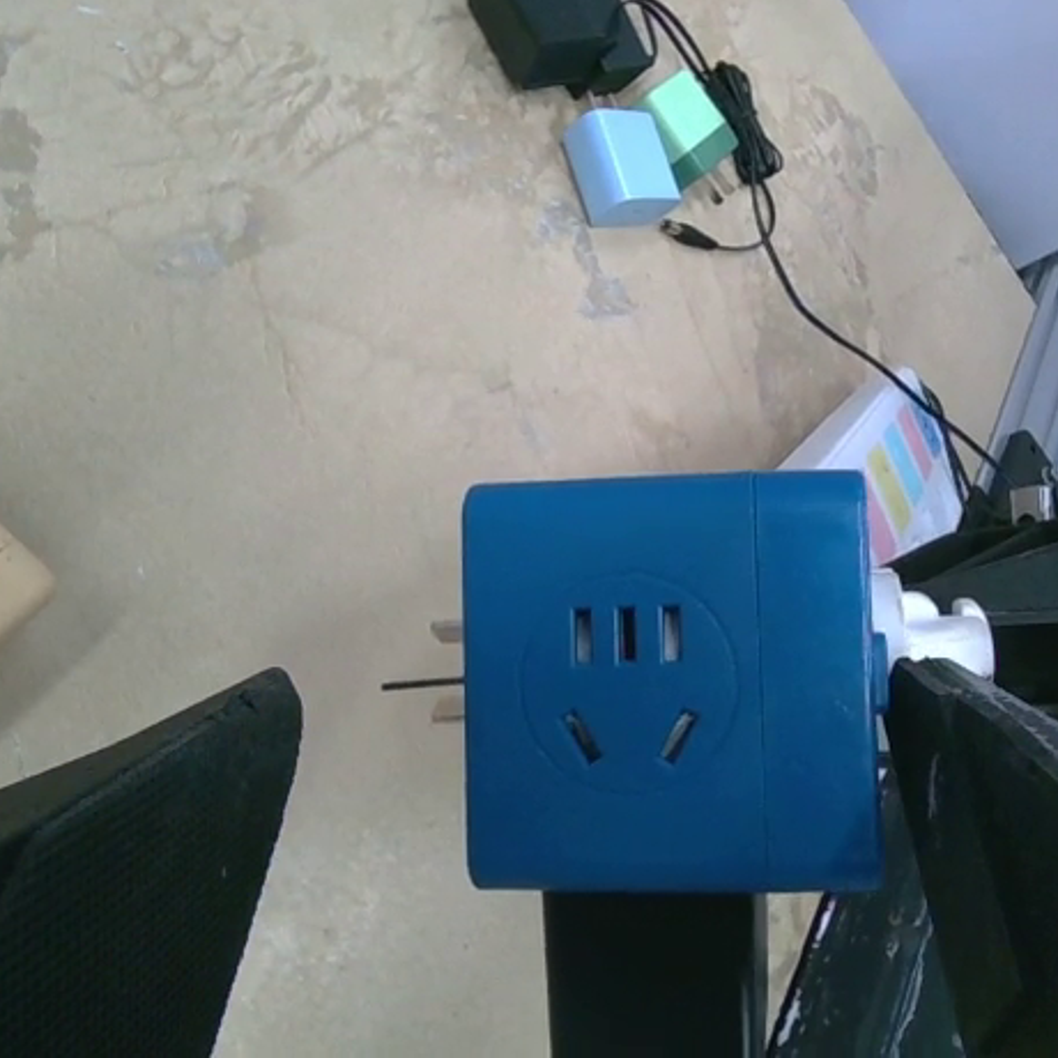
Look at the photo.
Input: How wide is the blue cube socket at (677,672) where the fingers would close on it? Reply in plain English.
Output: I'd estimate 0.06 meters.
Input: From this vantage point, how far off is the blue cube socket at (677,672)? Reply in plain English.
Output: About 0.13 meters.
